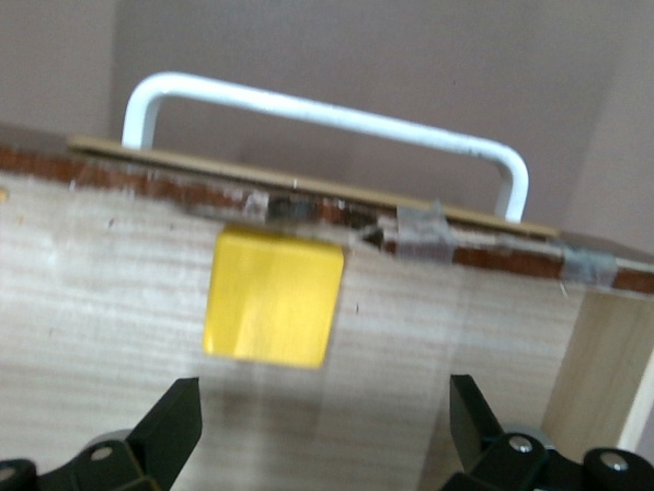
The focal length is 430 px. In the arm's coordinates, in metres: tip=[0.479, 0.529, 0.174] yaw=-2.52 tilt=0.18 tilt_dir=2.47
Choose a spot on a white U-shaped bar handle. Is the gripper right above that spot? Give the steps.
White U-shaped bar handle: pixel (159, 86)
Going straight down, the gripper lands at: (325, 244)
Gap right in the image ≈ -0.058 m
Gap up in the image ≈ 0.112 m
Image right, in the arm's axes = (cos(yaw), sin(yaw)) = (cos(-2.52), sin(-2.52)) = (-0.813, -0.582)
Image up, in the arm's axes = (-sin(yaw), cos(yaw)) = (0.582, -0.813)
Move = gap right × image right + gap up × image up = -0.058 × (-0.813, -0.582) + 0.112 × (0.582, -0.813) = (0.112, -0.057) m
Goal = tip + move = (0.479, 0.529) + (0.112, -0.057) = (0.591, 0.472) m
Distance to move = √(0.112² + (-0.057)²) = 0.126 m
Lined up (within 0.02 m)? 0.126 ≥ 0.02, so no
